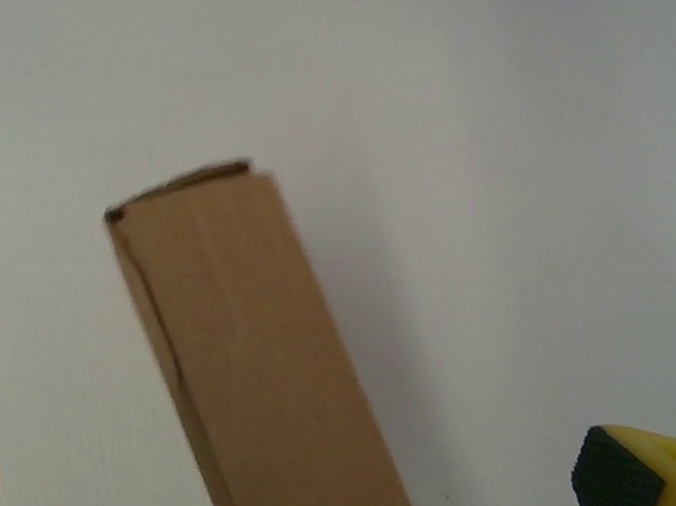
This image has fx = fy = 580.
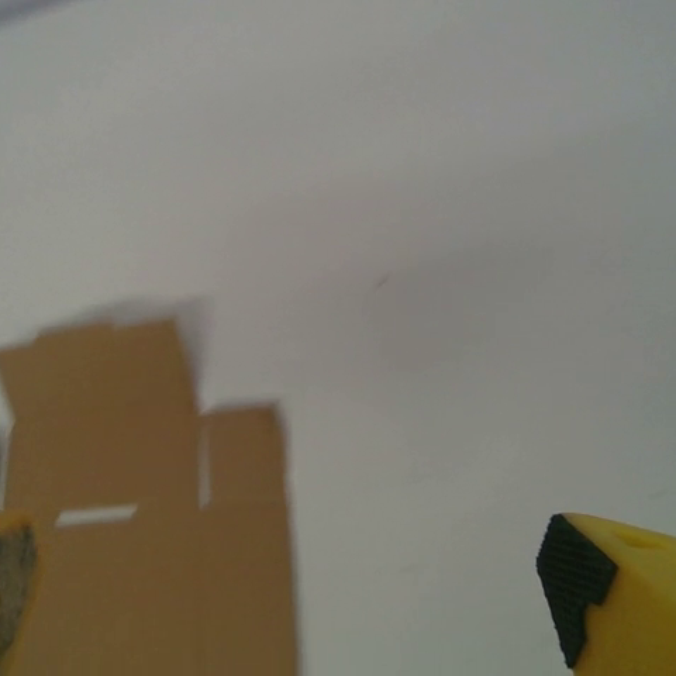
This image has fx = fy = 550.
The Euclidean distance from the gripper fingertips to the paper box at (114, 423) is 18 cm.
